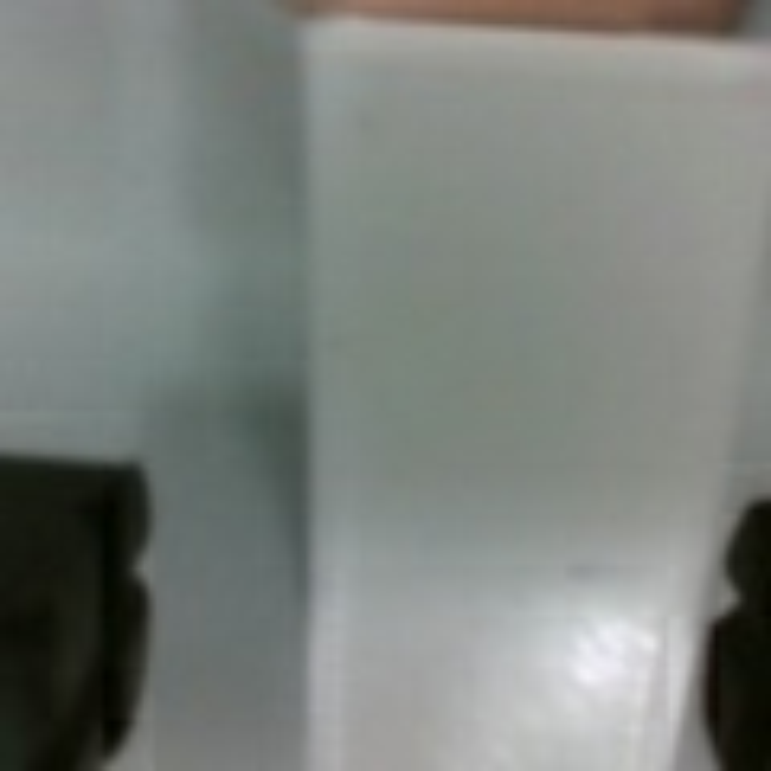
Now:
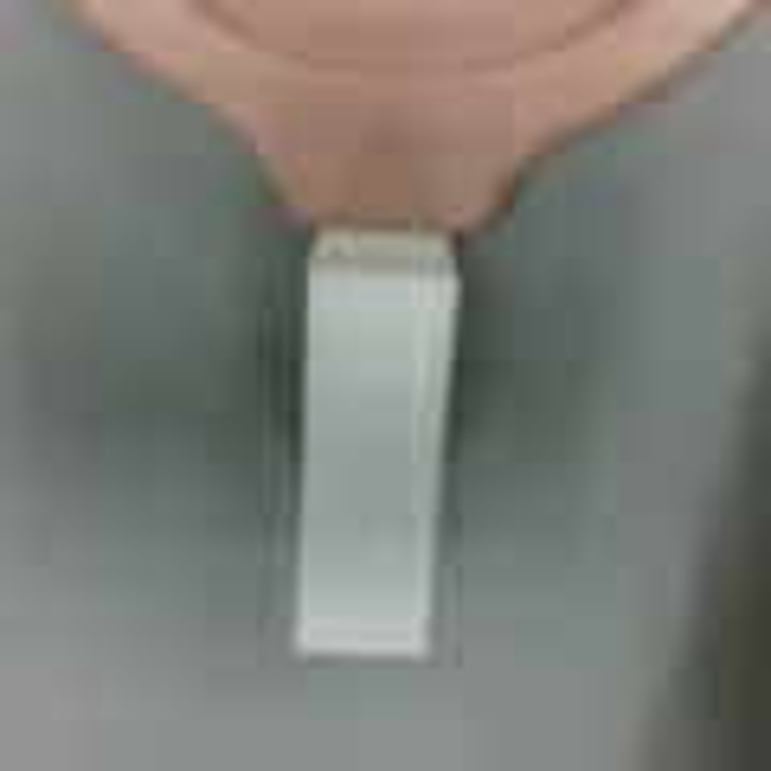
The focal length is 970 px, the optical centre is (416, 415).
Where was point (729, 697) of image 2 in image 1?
out of view
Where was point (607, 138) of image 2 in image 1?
out of view
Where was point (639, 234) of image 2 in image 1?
out of view
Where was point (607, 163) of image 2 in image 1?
out of view
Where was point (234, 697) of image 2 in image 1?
out of view
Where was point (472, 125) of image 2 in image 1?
out of view
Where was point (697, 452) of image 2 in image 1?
out of view
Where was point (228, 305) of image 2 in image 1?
[149, 233]
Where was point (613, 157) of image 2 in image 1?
out of view
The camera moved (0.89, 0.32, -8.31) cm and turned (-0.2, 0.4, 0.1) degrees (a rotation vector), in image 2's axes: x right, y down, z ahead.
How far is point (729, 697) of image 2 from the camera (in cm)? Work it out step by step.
Match in image 1: out of view, so can't triangulate
Depth ≈ 19.4 cm
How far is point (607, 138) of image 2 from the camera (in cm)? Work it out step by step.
Match in image 1: out of view, so can't triangulate
Depth ≈ 15.7 cm
